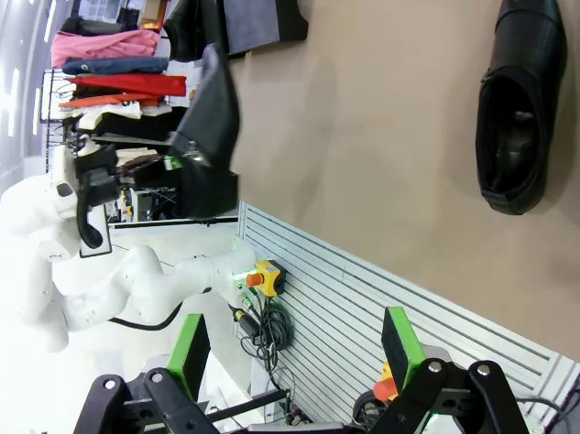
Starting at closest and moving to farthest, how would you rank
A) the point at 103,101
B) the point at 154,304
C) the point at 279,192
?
the point at 279,192, the point at 154,304, the point at 103,101

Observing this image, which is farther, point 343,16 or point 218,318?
point 218,318

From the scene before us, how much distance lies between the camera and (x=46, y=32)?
428.1 cm

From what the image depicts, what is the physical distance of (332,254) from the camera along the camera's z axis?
2.518 ft

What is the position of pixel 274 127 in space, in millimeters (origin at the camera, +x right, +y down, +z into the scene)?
(-33, -187, 682)

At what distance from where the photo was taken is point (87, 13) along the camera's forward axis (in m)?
4.716

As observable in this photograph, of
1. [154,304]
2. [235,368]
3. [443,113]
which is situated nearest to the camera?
[443,113]

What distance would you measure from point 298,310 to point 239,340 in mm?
420

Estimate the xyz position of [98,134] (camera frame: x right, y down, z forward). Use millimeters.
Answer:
(-1103, -482, 1668)

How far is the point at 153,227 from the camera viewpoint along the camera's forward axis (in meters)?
1.277

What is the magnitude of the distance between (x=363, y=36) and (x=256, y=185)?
1.355 feet

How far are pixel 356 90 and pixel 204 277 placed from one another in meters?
0.689

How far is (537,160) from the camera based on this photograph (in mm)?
224

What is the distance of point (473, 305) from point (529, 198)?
0.170 metres

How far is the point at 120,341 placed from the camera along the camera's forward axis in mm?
1177

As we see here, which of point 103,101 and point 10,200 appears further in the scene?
point 103,101

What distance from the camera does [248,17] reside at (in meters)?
0.592

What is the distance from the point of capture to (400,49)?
411 millimetres

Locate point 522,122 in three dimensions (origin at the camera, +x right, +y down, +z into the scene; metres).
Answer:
(0.232, -0.095, 0.266)

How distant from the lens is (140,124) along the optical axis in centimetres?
182.8

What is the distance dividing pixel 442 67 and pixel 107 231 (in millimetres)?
1131

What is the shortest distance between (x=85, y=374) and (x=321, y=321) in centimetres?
100.0

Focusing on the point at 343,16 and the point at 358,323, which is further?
the point at 358,323
